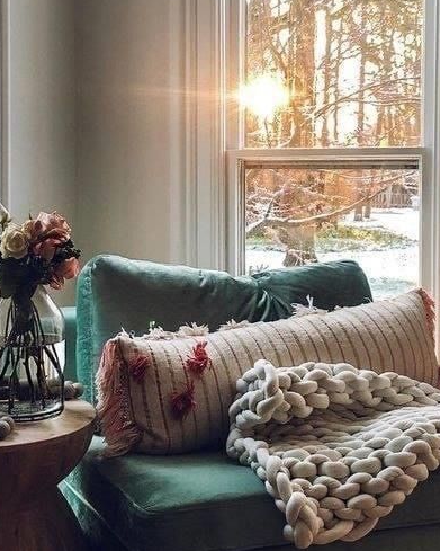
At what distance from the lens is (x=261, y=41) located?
3083 mm

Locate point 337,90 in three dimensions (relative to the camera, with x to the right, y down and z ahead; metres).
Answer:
(0.39, -0.61, 3.02)

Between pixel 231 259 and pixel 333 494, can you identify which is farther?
pixel 231 259

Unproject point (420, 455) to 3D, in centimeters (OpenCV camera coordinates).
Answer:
(42, 38, 194)

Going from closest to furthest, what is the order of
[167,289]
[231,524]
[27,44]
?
[231,524] → [167,289] → [27,44]

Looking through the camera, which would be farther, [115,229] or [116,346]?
[115,229]

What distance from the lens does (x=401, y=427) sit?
2.04 meters

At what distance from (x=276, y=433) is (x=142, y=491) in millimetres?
354

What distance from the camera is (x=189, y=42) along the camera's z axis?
3.06m

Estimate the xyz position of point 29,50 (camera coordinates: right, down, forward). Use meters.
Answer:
(-0.60, -0.71, 2.88)

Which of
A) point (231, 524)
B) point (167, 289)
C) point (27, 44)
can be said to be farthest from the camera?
point (27, 44)

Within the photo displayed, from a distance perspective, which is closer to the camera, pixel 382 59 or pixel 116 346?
pixel 116 346

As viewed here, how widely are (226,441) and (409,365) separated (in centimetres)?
54

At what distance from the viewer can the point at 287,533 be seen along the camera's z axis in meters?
1.84

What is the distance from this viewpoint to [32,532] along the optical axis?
1923 millimetres

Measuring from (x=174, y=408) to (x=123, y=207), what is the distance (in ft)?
4.06

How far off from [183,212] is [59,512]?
1.34 meters

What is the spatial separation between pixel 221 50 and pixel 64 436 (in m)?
1.63

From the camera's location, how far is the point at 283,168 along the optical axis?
3090 millimetres

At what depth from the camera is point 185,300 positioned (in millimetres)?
2406

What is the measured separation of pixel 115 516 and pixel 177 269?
75 centimetres

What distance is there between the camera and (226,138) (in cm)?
312

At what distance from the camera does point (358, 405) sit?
7.13 feet
